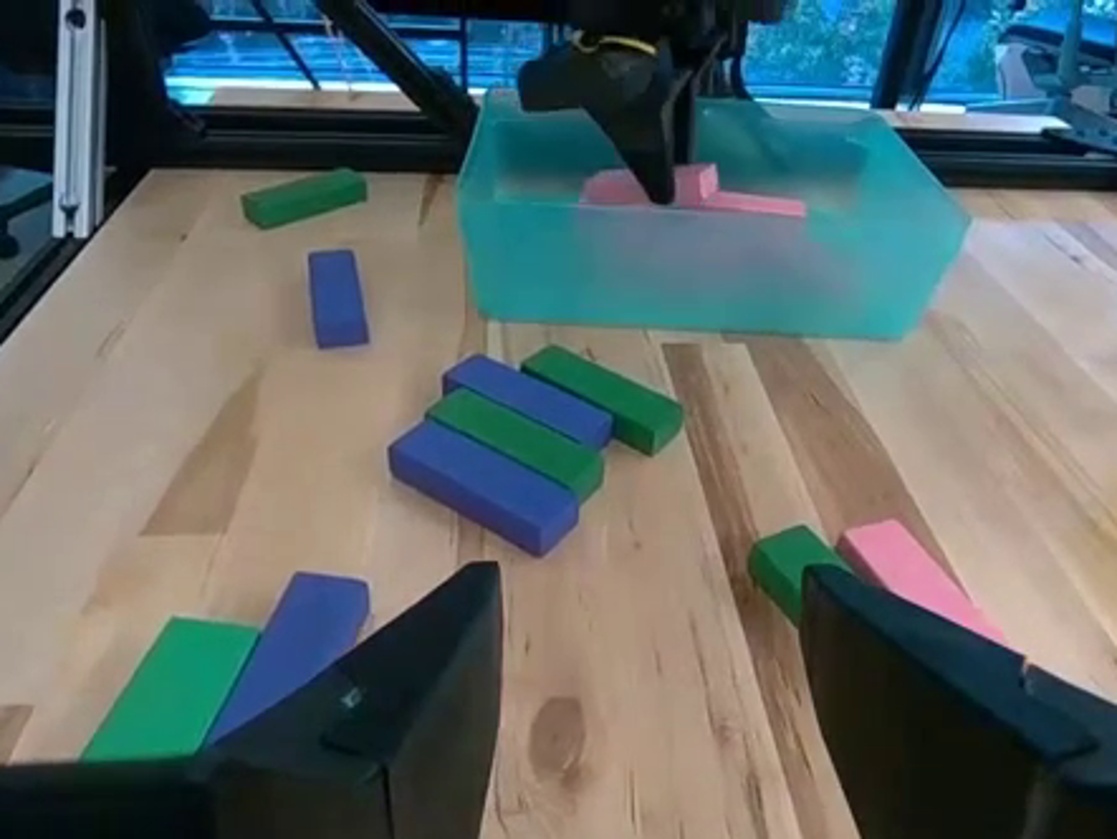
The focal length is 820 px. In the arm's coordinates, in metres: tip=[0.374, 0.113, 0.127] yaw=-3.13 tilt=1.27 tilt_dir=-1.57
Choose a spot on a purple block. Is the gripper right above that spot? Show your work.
Purple block: at (509, 496)
Where the gripper would land: below the image
Offset right in the image ≈ -0.037 m
Offset up in the image ≈ 0.155 m
Image right, in the arm's axes = (cos(yaw), sin(yaw)) = (cos(-3.13), sin(-3.13)) = (-1.000, -0.012)
Image up, in the arm's axes = (-sin(yaw), cos(yaw)) = (0.012, -1.000)
Move = offset right * image right + offset up * image up = -0.037 * (-1.000, -0.012) + 0.155 * (0.012, -1.000) = (0.039, -0.155) m
Target = tip + move = (0.374, 0.113) + (0.039, -0.155) = (0.413, -0.042) m
Length of the move = sqrt(0.039^2 + (-0.155)^2) = 0.160 m
Lined up (within 0.02 m)? 0.160 >= 0.02, so no
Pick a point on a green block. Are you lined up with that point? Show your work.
Green block: at (648, 415)
Where the gripper would land: below the image
Offset right in the image ≈ 0.016 m
Offset up in the image ≈ 0.211 m
Image right, in the arm's axes = (cos(yaw), sin(yaw)) = (cos(-3.13), sin(-3.13)) = (-1.000, -0.012)
Image up, in the arm's axes = (-sin(yaw), cos(yaw)) = (0.012, -1.000)
Move = offset right * image right + offset up * image up = 0.016 * (-1.000, -0.012) + 0.211 * (0.012, -1.000) = (-0.013, -0.211) m
Target = tip + move = (0.374, 0.113) + (-0.013, -0.211) = (0.361, -0.098) m
Length of the move = sqrt((-0.013)^2 + (-0.211)^2) = 0.211 m
Lined up (within 0.02 m)? 0.211 >= 0.02, so no
